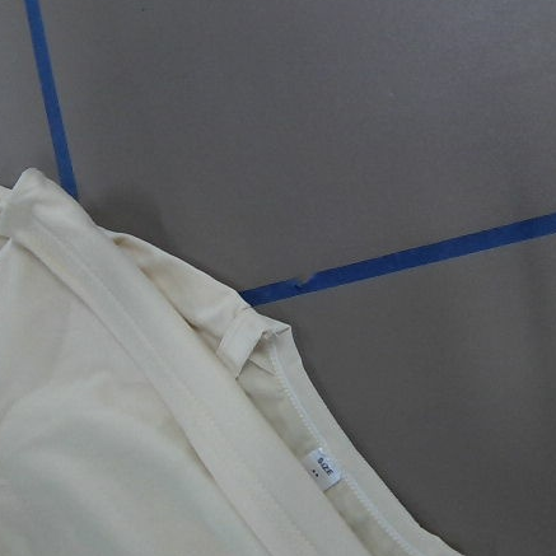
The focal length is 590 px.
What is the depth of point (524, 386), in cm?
29.5
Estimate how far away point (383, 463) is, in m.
0.31
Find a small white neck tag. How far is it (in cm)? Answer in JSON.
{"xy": [318, 462], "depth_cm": 31.4}
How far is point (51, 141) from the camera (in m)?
0.37
